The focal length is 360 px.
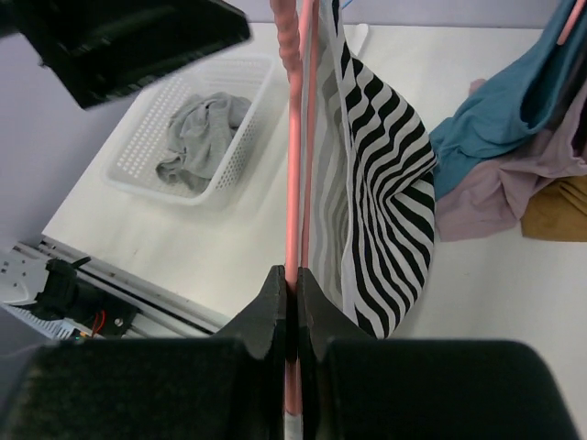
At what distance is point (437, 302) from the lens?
511 millimetres

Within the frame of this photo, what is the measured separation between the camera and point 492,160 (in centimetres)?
55.0

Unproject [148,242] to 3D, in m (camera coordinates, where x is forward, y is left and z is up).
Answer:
(0.707, 0.294, -0.037)

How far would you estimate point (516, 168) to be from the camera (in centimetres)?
49.0

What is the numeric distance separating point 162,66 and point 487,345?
7.13 inches

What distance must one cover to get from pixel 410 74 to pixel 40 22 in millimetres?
692

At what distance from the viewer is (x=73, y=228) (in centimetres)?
78.4

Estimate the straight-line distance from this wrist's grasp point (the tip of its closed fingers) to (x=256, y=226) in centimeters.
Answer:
50.8

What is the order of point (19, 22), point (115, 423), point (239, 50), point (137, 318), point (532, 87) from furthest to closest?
point (239, 50), point (137, 318), point (532, 87), point (19, 22), point (115, 423)

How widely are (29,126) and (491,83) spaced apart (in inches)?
36.51

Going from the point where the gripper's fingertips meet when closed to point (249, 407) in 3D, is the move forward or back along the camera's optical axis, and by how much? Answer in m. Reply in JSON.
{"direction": "back", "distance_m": 0.105}

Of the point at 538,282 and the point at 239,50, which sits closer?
the point at 538,282

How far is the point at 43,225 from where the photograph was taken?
85.3cm

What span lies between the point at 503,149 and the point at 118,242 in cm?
71.4

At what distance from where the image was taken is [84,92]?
6.21 inches

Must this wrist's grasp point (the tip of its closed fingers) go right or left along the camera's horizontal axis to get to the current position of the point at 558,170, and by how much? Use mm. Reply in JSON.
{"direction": "right", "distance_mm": 308}

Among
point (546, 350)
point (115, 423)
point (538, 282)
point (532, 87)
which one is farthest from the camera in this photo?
point (538, 282)

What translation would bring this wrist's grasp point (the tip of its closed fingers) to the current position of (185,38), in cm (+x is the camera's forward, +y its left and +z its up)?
(1.6, 5.0, 10.5)

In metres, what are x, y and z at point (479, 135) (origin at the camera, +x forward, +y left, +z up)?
(0.562, -0.287, 0.140)

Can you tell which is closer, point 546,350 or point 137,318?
point 546,350

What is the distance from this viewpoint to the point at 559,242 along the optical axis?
50.0 centimetres

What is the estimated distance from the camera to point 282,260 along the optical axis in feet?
1.99

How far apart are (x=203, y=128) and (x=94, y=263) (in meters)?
0.36

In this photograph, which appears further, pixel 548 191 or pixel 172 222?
pixel 172 222

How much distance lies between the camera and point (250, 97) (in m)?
0.79

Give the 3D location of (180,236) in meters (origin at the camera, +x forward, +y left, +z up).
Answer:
(0.690, 0.225, -0.025)

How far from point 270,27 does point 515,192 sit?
2.332ft
